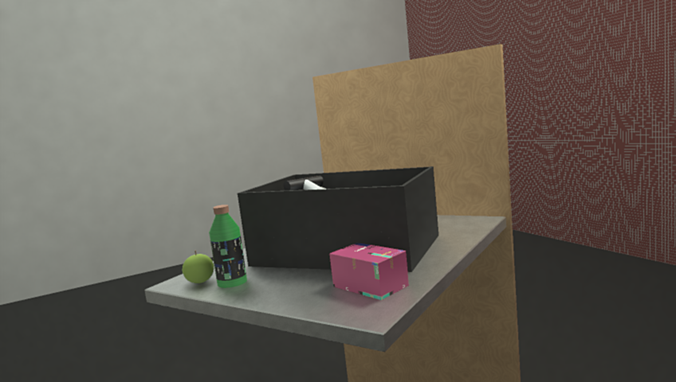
> What's the distance to the box @ (370, 270) from the camera position? Answer in a sentence.
The box @ (370, 270) appears at a camera distance of 79 cm.
> Based on this photo, what's the distance between the bottle @ (227, 249) and the box @ (370, 270)? Answer in a sentence.
The vector from the bottle @ (227, 249) to the box @ (370, 270) has a length of 30 cm.
> i need the depth for the bottle @ (227, 249)
Answer in a sentence.
Along the camera's viewing axis, the bottle @ (227, 249) is 92 cm out.
> For the spot at pixel (569, 278) and the spot at pixel (512, 342), whose distance to the camera is larger? Answer in a sentence.
Comparing the spot at pixel (569, 278) with the spot at pixel (512, 342), the object at greater depth is the spot at pixel (569, 278).
> How far off is the spot at pixel (487, 99) from whoever took this picture? Answer in a sentence.
The spot at pixel (487, 99) is at a depth of 121 cm.
> how far away is the spot at pixel (221, 280) from the camera in this shot
Answer in a sentence.
The scene depth at the spot at pixel (221, 280) is 94 cm.
> Which is the closer of the two, the spot at pixel (617, 287) or the spot at pixel (307, 187)? Answer in a sentence.
Measured from the camera, the closer of the spot at pixel (617, 287) and the spot at pixel (307, 187) is the spot at pixel (307, 187).
> how far the spot at pixel (512, 342) from the spot at pixel (307, 187)
Answer in a sentence.
The distance of the spot at pixel (512, 342) from the spot at pixel (307, 187) is about 73 cm.
